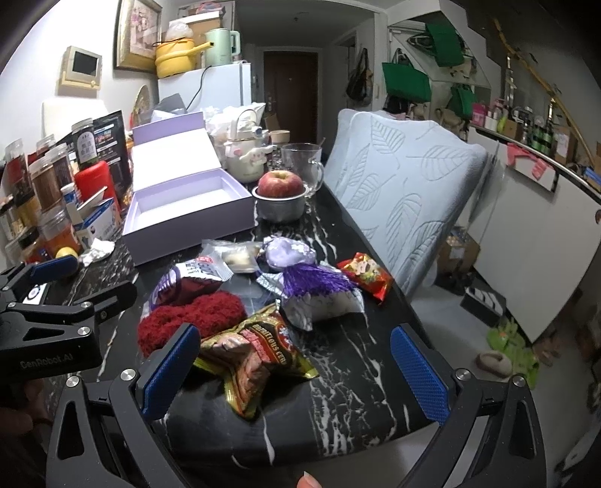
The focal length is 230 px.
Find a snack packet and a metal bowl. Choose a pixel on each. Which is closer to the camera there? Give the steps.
Snack packet: pixel (361, 270), depth: about 26.1 cm
Metal bowl: pixel (278, 210), depth: about 37.0 cm
Compare the depths: 26.1 < 37.0
Answer: snack packet
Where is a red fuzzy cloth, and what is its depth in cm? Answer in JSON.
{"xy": [216, 312], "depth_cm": 19.0}
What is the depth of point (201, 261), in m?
0.244
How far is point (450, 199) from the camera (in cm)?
32.5
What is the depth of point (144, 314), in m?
0.223
